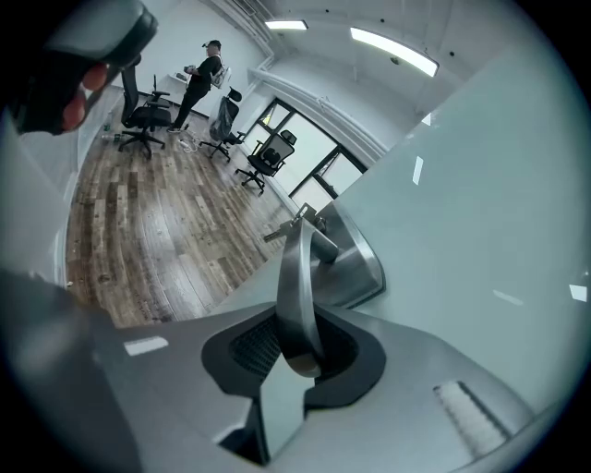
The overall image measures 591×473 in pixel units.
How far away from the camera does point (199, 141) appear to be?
2.041 meters

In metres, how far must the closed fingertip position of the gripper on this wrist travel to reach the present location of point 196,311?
1.075

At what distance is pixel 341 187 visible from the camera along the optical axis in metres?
2.806

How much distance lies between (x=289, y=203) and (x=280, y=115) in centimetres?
249.6

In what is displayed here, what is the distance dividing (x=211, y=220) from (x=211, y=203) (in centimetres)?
27.2

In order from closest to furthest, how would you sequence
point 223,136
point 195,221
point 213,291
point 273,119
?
1. point 213,291
2. point 195,221
3. point 223,136
4. point 273,119

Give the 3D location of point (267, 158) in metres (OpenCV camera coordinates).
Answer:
(-0.566, -1.404, 2.423)

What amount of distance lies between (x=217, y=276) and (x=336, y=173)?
2851 millimetres

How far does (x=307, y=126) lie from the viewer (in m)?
2.809

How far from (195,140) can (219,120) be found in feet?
2.260

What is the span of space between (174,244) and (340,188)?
2.892m

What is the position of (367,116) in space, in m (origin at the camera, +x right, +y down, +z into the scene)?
(1.307, -2.167, 1.996)

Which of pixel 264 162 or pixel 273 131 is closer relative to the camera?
pixel 264 162

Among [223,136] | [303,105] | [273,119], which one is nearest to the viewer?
[223,136]

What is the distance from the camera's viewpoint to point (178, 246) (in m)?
0.935

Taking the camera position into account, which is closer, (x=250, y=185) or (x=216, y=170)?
(x=216, y=170)

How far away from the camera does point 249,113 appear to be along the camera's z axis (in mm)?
3058

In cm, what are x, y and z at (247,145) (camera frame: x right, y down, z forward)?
(-141.0, -249.3, 348.4)

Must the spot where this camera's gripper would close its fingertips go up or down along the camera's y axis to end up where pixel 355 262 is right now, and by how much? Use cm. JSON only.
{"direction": "up", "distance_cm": 2.1}

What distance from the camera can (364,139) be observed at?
6.760 ft

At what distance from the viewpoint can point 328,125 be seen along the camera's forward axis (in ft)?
8.195

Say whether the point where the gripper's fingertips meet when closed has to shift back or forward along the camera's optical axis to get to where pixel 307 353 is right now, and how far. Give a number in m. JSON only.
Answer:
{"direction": "back", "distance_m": 0.040}

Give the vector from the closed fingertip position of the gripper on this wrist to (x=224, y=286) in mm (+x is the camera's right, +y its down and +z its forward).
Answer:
(-588, 394, 920)

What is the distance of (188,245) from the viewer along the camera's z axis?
1.008 m

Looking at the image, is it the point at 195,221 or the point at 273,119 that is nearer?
the point at 195,221

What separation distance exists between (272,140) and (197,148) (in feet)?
4.538

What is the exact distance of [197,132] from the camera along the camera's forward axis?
2146mm
